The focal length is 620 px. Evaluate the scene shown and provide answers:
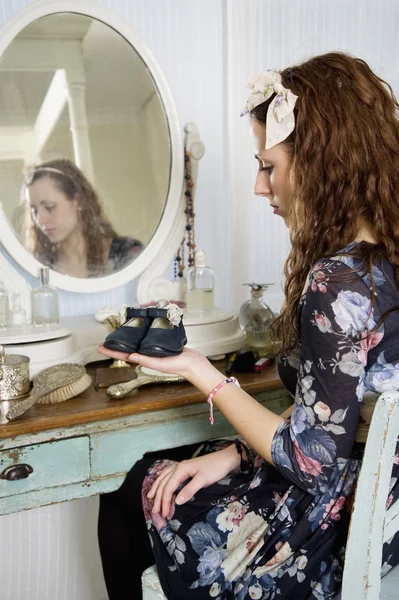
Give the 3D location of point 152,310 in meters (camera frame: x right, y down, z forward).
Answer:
(-0.10, 0.02, 1.25)

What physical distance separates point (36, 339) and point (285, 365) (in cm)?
57

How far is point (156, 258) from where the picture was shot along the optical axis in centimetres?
173

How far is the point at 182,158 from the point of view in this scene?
68.7 inches

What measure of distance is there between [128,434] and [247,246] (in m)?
0.92

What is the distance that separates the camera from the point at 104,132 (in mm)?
1639

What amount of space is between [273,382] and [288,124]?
0.62m

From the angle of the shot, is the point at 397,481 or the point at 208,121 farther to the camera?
the point at 208,121

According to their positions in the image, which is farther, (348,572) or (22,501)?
(22,501)

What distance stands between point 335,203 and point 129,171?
0.78 meters

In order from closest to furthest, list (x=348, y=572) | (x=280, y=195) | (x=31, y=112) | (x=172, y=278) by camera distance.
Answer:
(x=348, y=572)
(x=280, y=195)
(x=31, y=112)
(x=172, y=278)

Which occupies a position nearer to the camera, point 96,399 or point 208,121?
point 96,399

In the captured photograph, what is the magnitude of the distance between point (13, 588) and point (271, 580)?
1231mm

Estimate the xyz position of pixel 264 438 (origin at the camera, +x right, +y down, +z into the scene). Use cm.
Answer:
(11, 23, 101)

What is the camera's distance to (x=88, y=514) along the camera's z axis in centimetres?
194

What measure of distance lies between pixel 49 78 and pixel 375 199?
943 mm

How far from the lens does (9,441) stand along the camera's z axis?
3.86ft

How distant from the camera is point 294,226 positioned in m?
1.09

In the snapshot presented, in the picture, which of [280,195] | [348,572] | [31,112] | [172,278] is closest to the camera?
[348,572]

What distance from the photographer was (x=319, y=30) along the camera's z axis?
204 centimetres

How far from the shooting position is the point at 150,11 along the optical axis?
5.75ft

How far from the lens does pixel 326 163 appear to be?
1032 mm

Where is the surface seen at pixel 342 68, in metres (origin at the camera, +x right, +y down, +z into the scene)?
(0.24, -0.40, 1.05)
